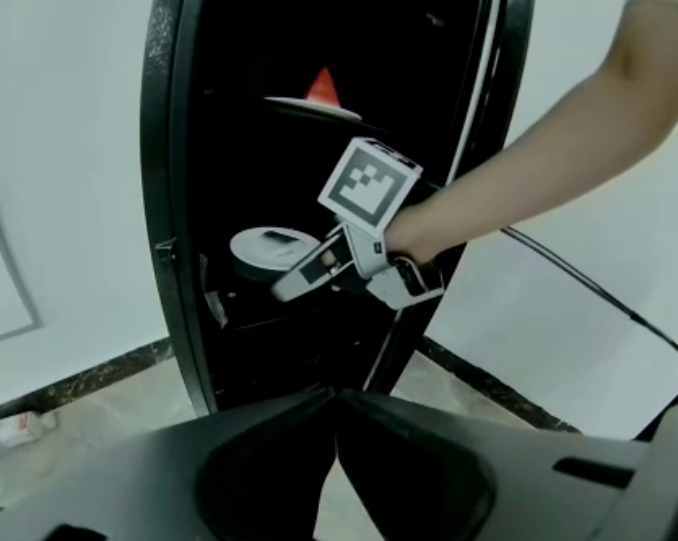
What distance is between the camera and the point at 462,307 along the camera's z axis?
756 mm

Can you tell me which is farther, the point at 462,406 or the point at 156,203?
the point at 462,406

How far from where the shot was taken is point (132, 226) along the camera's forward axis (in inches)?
16.16

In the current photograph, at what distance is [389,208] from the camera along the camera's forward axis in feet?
0.658

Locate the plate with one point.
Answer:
(272, 246)

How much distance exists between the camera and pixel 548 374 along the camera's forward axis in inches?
23.98

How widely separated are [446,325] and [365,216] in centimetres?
73.7

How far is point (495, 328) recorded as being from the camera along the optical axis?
27.54 inches

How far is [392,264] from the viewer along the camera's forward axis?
230 millimetres

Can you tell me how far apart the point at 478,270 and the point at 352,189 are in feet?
2.113

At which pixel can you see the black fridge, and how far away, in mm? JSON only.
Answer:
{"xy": [182, 155], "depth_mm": 150}

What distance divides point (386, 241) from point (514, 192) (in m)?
0.123

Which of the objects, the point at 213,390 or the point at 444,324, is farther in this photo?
the point at 444,324

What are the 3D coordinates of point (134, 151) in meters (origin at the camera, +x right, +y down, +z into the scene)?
(-0.371, -0.220, 0.342)

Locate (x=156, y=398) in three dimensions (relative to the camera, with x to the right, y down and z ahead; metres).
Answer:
(-0.484, 0.344, 0.515)

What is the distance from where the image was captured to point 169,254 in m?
0.176

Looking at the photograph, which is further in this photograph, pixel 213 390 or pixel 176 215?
pixel 213 390

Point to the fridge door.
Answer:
(504,41)

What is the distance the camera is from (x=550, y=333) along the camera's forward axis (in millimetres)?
591

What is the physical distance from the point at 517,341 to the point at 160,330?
3.476 ft
